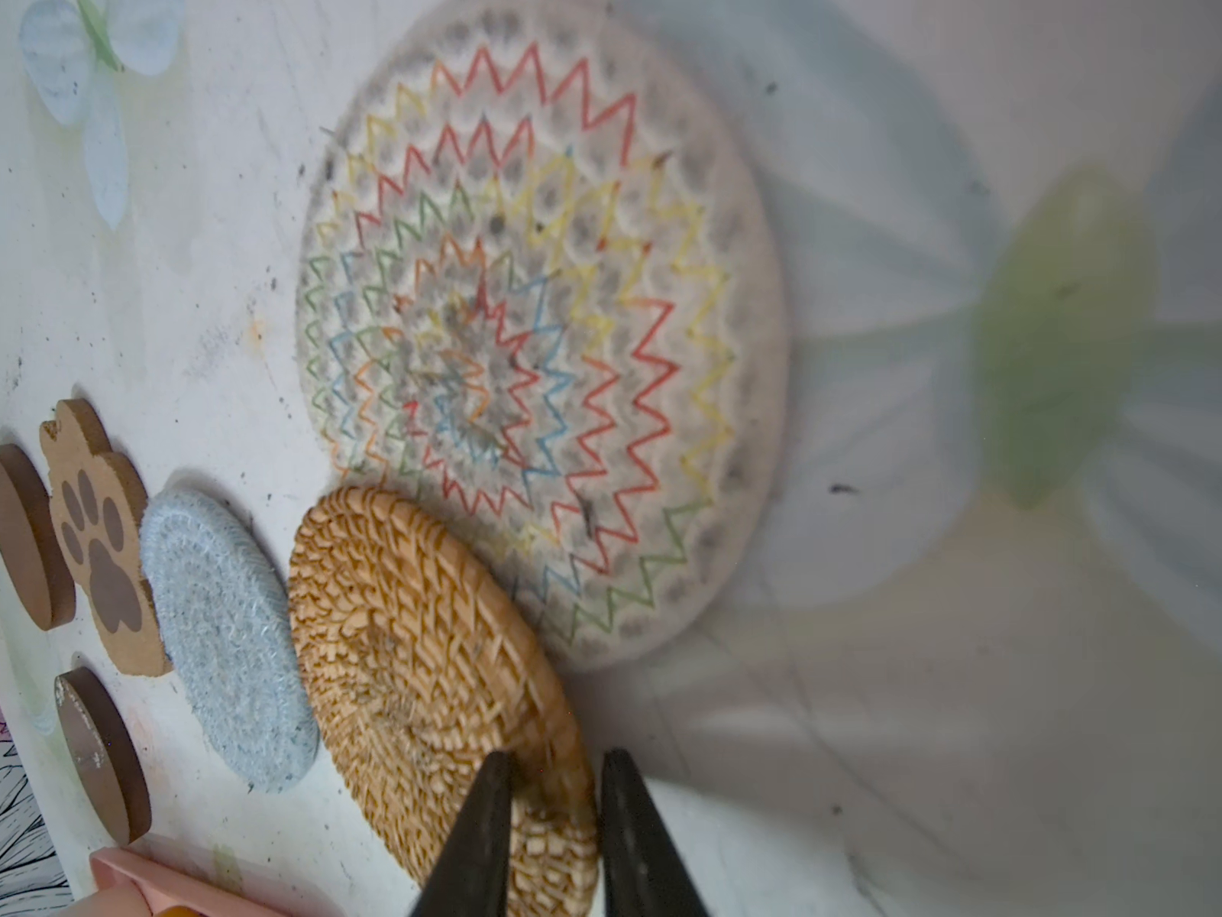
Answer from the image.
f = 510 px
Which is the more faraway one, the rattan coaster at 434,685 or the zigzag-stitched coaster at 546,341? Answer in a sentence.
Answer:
Of the pair the rattan coaster at 434,685 and the zigzag-stitched coaster at 546,341, the one farther out is the rattan coaster.
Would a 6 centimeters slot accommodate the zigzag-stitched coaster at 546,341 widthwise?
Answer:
no
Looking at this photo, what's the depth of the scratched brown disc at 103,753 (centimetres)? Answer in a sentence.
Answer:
The scratched brown disc at 103,753 lies at roughly 30.2 centimeters from the camera.
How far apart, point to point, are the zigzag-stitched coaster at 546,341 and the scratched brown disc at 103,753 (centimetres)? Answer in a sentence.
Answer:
A straight line from the zigzag-stitched coaster at 546,341 to the scratched brown disc at 103,753 would be 38.2 centimeters long.
